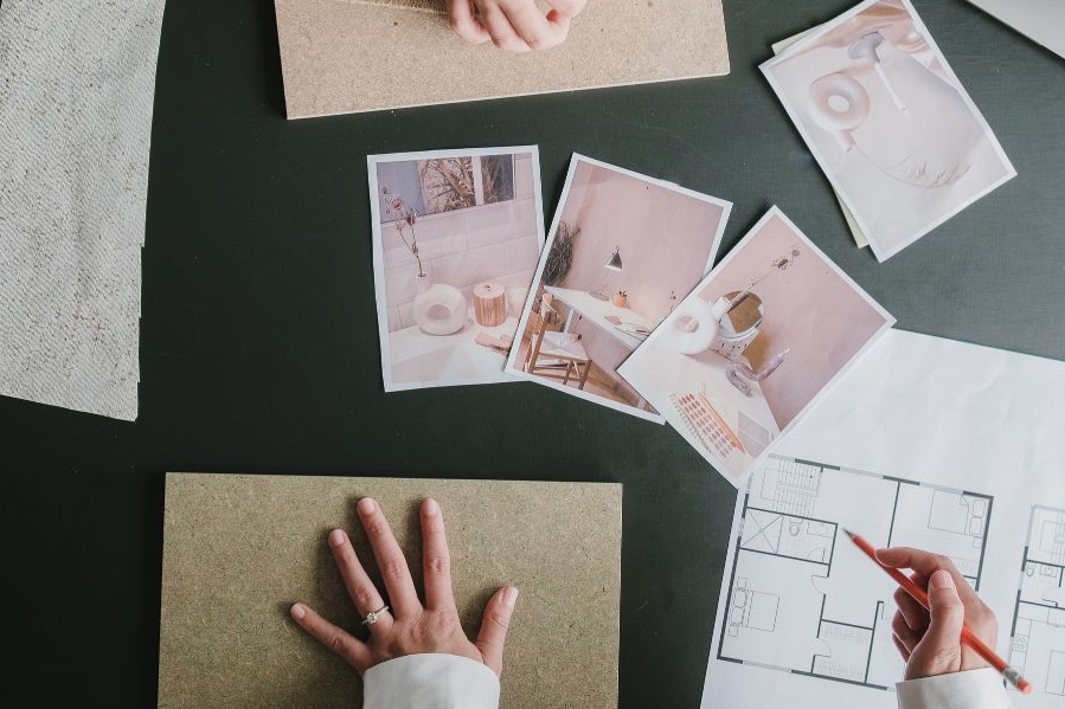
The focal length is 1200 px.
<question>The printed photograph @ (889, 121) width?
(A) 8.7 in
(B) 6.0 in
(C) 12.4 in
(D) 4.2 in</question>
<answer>D</answer>
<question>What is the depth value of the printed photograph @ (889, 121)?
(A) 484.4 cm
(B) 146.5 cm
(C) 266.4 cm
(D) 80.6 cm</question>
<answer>D</answer>
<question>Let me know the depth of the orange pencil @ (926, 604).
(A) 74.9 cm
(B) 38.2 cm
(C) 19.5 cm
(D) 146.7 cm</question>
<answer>A</answer>
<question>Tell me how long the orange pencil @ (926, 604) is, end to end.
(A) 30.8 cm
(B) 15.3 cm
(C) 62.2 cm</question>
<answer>B</answer>
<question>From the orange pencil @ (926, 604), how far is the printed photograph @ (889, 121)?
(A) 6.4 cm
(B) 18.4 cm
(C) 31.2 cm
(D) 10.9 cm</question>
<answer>C</answer>
